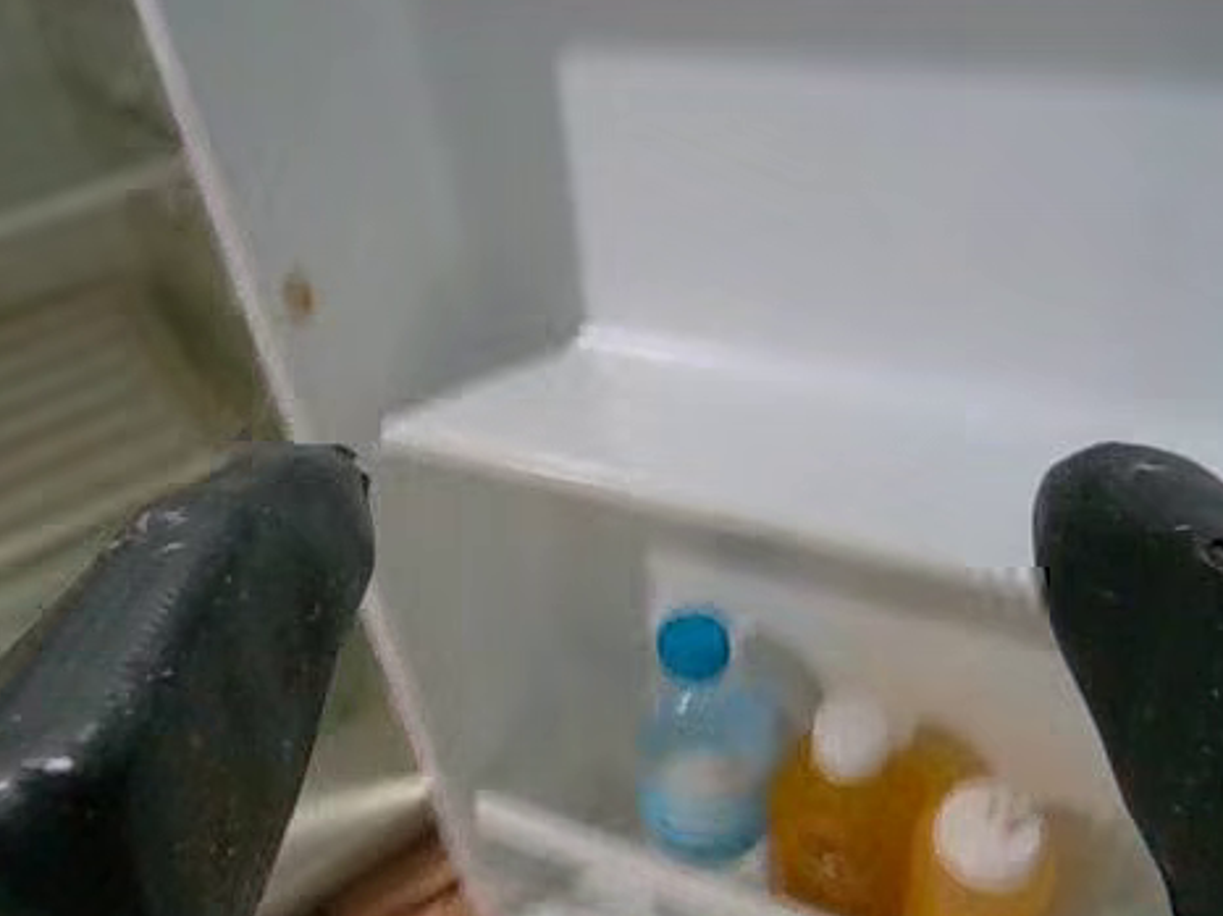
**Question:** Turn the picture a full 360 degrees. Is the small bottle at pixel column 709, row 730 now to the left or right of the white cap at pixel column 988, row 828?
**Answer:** left

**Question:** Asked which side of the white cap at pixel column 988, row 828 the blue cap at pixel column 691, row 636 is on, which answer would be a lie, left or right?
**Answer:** right

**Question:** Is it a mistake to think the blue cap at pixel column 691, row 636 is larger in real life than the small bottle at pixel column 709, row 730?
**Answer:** yes

